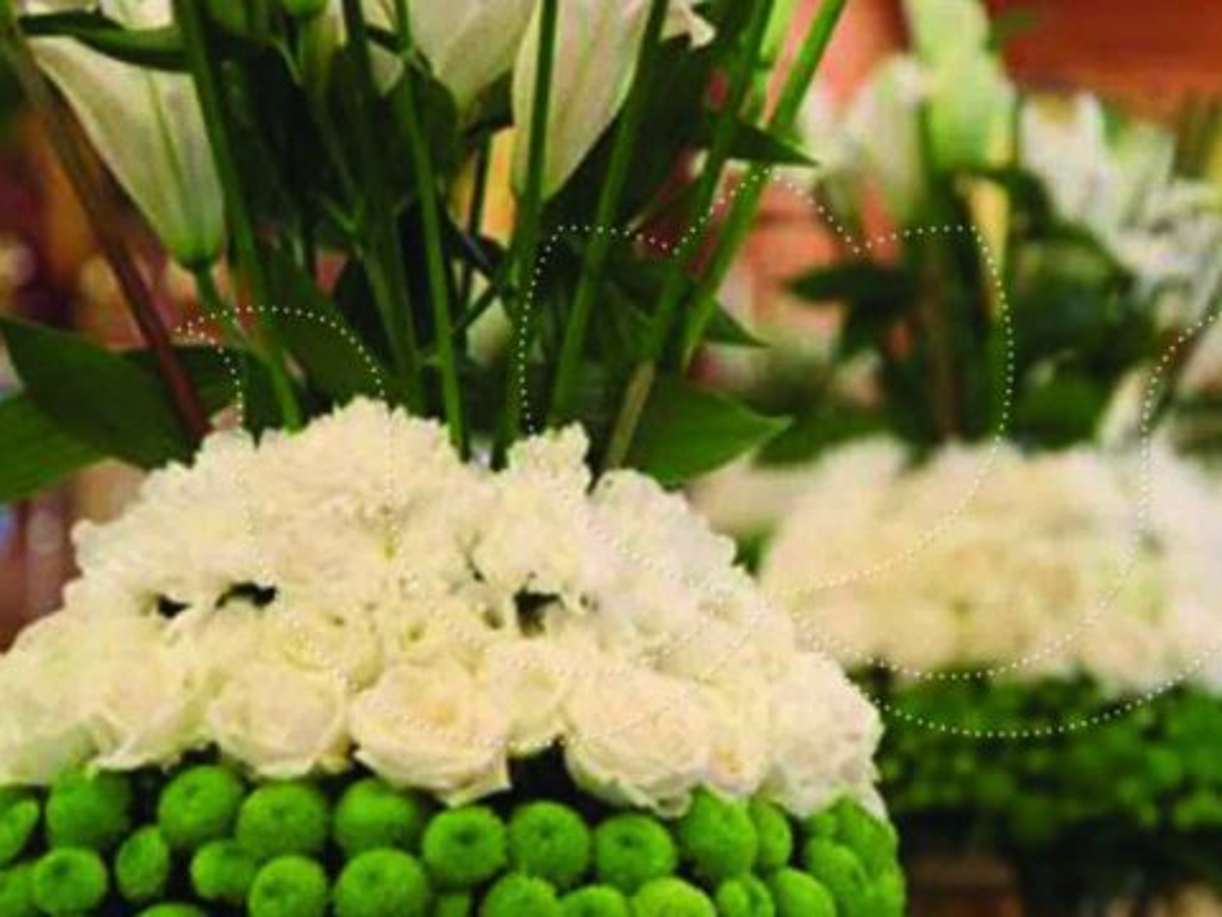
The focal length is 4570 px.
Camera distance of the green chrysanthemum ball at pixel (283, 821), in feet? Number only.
5.4

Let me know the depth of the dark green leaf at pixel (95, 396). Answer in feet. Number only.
6.0

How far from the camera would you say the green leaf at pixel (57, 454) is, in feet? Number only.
6.1

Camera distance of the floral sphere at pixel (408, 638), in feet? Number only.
5.6

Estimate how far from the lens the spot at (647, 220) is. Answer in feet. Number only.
6.1

